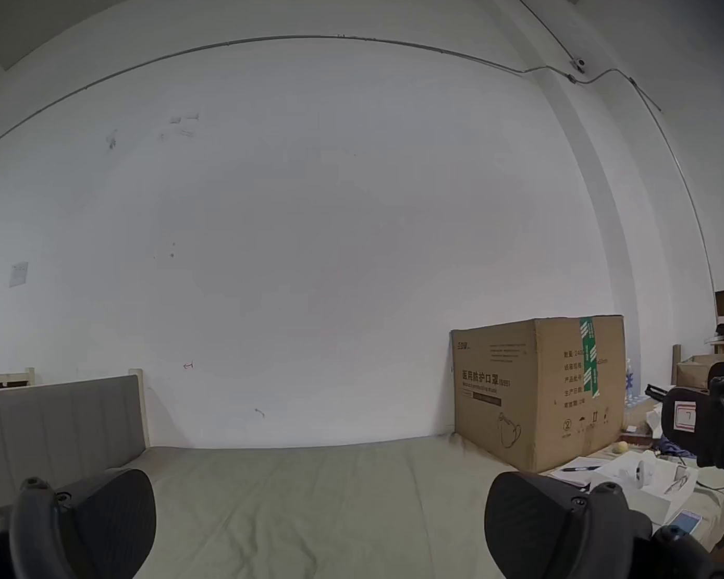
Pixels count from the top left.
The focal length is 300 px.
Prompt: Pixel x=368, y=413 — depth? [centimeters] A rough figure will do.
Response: About 126 centimeters.

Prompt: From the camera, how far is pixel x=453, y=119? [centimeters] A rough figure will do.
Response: About 171 centimeters.

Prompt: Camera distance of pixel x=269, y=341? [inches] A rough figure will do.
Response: About 49 inches.

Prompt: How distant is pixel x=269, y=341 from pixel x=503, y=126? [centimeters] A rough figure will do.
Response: About 208 centimeters.

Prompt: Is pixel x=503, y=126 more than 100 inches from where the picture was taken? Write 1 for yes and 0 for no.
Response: 0

